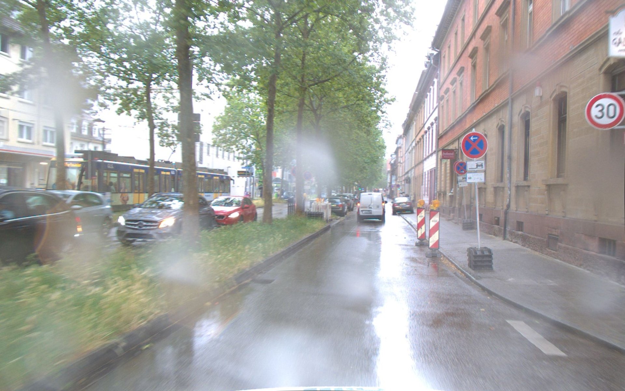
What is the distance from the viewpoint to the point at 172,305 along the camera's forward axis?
21.5 feet

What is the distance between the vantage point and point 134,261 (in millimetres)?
9998

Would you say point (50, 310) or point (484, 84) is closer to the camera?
point (50, 310)

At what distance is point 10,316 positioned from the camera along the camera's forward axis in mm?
5006

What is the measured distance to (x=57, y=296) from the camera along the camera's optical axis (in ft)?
18.1

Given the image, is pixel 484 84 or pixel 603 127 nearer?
pixel 603 127

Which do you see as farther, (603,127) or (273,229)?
(273,229)

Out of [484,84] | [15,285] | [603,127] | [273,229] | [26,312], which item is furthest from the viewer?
[484,84]

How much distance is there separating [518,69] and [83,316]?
758 centimetres

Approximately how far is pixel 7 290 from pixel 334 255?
9.28 m

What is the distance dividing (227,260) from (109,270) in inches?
106

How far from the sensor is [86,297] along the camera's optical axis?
560 centimetres

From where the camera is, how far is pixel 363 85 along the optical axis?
29.1 meters

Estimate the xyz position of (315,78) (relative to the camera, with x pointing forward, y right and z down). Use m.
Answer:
(28.27, -0.09, -5.83)

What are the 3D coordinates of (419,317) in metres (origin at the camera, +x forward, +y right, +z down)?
(14.72, 2.86, 3.33)

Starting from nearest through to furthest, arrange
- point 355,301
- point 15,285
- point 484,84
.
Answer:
point 15,285
point 355,301
point 484,84

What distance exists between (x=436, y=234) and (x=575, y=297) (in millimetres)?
6398

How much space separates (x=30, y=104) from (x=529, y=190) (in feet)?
121

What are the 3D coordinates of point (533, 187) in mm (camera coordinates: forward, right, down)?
(15054, 6188, -121)

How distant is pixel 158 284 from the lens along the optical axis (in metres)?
7.15

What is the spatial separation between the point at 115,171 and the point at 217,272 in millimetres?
24049

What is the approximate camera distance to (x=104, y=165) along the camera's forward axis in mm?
25011

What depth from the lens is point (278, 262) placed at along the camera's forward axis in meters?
12.9
